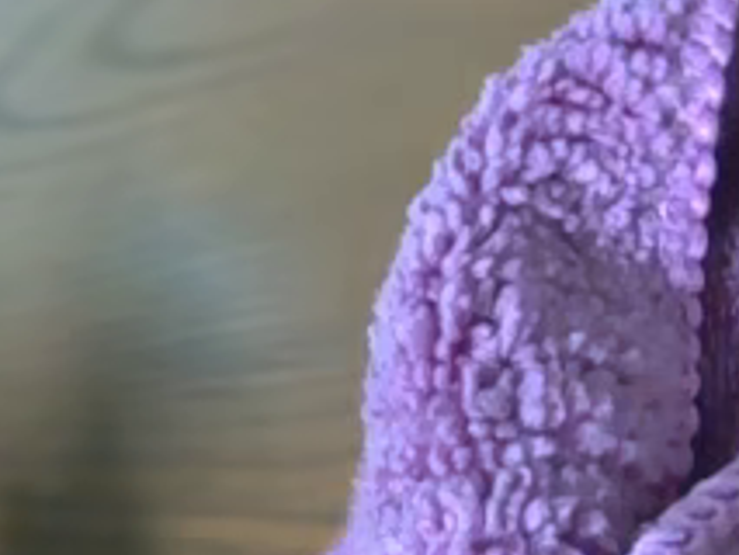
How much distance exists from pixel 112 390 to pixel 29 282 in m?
0.08

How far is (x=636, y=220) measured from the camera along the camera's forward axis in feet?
0.33

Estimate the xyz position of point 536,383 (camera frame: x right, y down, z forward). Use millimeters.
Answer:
(13, 8, 86)

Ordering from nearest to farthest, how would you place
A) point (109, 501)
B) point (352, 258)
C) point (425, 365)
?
point (425, 365), point (352, 258), point (109, 501)

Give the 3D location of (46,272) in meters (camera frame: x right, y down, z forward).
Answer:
(-0.106, -0.001, 0.393)

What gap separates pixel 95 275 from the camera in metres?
0.37

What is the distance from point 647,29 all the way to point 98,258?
0.29m

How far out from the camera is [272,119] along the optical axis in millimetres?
343

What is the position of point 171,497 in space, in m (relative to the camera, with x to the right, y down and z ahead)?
(-0.050, 0.057, 0.295)

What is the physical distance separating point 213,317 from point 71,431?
0.06m

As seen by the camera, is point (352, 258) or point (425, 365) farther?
point (352, 258)

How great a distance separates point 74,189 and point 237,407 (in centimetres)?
14.6

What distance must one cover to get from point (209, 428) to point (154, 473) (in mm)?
21

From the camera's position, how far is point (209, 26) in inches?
15.53

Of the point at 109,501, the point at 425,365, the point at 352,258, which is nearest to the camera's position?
the point at 425,365

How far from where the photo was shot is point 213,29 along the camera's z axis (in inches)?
15.48

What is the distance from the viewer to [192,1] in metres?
0.41

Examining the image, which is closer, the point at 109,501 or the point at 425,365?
the point at 425,365

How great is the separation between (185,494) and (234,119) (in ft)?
0.40

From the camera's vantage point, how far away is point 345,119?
0.32 metres

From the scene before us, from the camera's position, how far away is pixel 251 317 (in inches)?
12.08

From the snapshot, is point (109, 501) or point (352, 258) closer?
point (352, 258)

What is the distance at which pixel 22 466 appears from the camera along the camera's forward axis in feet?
1.15
